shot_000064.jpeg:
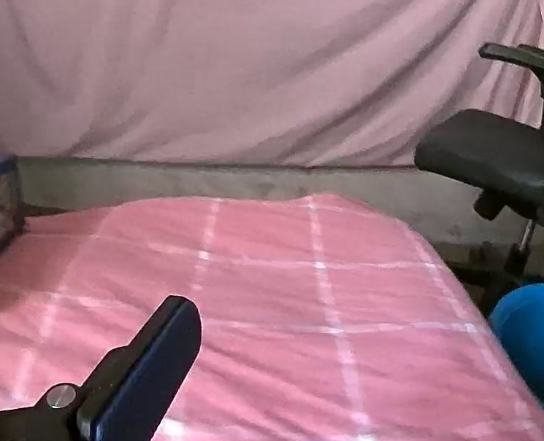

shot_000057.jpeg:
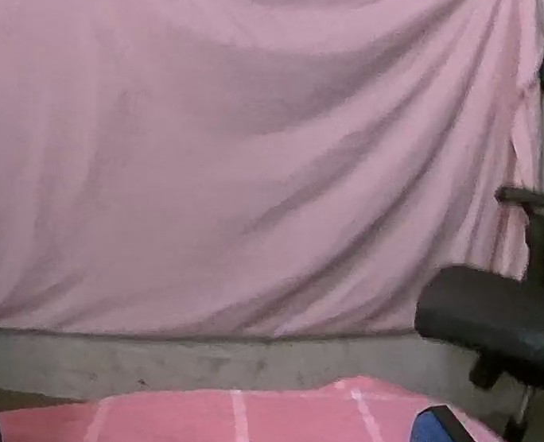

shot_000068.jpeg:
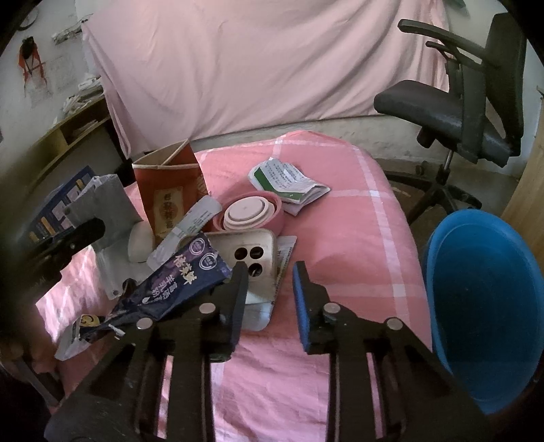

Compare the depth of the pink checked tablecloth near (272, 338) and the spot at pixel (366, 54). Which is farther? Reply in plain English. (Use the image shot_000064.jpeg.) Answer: The spot at pixel (366, 54) is more distant.
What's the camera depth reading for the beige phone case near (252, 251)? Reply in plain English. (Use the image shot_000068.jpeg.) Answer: Maybe 132 mm.
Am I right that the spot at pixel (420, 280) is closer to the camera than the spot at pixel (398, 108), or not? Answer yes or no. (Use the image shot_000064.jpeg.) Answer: Yes
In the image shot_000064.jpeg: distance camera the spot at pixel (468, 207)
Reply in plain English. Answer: Its depth is about 1390 mm.
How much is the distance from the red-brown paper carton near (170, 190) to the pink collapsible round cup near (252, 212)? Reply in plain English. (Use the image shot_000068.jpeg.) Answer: Roughly 79 mm.
